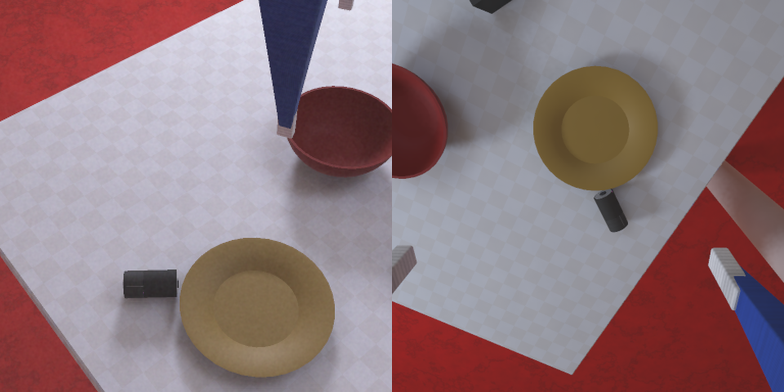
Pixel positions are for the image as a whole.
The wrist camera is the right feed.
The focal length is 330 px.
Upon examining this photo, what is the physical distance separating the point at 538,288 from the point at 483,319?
4.35 inches

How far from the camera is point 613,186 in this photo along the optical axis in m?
0.404

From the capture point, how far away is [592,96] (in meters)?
0.376

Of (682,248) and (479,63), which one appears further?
(682,248)

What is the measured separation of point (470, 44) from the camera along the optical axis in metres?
0.364

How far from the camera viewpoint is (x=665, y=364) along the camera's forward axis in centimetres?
143.9

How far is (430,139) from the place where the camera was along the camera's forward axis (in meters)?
0.402

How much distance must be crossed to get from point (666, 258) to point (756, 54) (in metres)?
0.966

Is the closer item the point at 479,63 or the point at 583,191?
the point at 479,63

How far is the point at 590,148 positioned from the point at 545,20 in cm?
14.7

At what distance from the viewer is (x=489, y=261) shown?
1.554ft

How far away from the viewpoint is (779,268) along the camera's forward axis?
21.62 inches

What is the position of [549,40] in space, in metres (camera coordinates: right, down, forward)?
(-0.043, -0.170, 0.359)

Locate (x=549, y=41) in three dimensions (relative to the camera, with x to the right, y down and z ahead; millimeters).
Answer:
(-43, -169, 359)

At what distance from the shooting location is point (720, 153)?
15.68 inches

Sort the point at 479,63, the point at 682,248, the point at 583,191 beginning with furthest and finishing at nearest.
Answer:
the point at 682,248, the point at 583,191, the point at 479,63

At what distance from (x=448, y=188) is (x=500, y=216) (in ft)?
0.255
